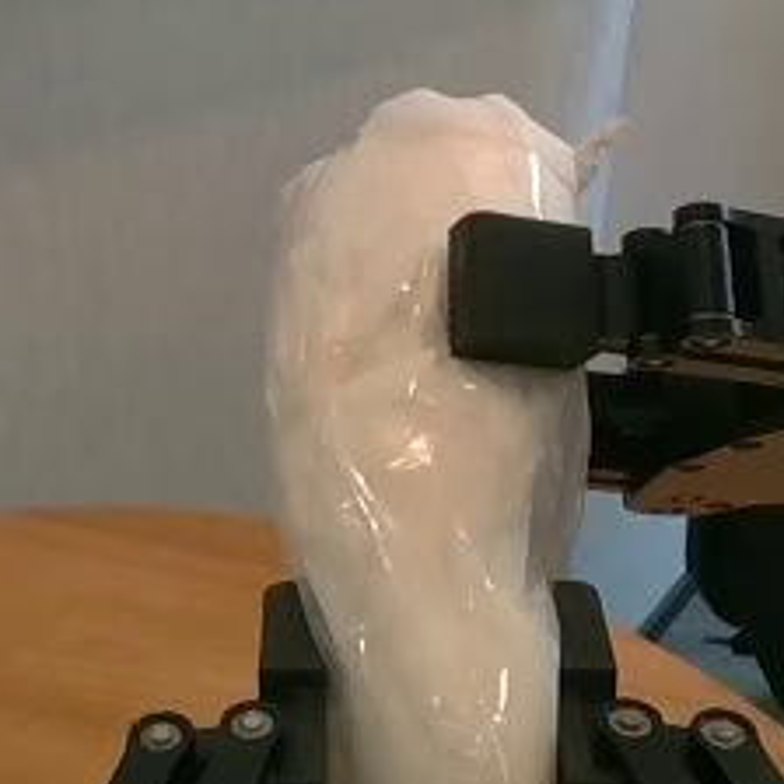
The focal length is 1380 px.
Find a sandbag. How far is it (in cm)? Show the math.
Position in the image: (414, 428)
Edge pixels: (278, 479), (579, 479)
Apparent size = 579 - 278 = 301 px
Physical size: about 3.9 cm
Distance from the camera = focal length * physical size / apparent size = 1380 * 3.9 / 301 = 17.9 cm
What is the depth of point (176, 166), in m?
0.801
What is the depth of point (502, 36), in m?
1.097
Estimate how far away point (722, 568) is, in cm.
115.1
